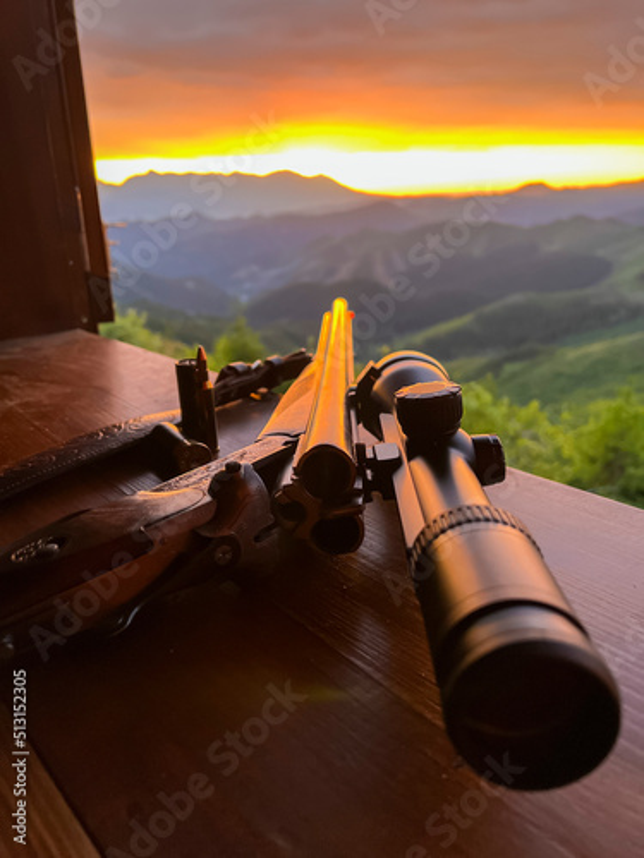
**Question:** In this image, is the scope lens seen at (529, 699) over 10 inches away from the camera?
(A) Yes
(B) No
**Answer:** (B) No

**Question:** In this image, is the rifle scope seen at (488, 592) over 13 inches away from the camera?
(A) Yes
(B) No
**Answer:** (B) No

**Question:** In this image, is pixel (9, 572) over 8 inches away from the camera?
(A) Yes
(B) No
**Answer:** (A) Yes

**Question:** In this image, is pixel (213, 711) over 5 inches away from the camera?
(A) Yes
(B) No
**Answer:** (A) Yes

